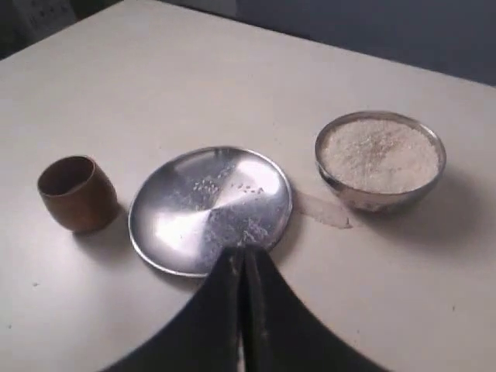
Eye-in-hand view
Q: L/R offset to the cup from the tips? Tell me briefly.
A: Something like 17.3 cm left.
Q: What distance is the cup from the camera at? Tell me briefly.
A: Close to 42.6 cm.
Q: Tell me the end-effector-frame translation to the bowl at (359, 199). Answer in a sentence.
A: It's 12.0 cm right, 9.5 cm down and 25.7 cm forward in the gripper's frame.
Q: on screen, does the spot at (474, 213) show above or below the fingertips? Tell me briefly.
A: In the shot, the spot at (474, 213) is above the fingertips.
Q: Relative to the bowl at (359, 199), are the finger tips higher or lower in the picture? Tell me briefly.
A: The finger tips are lower in the picture.
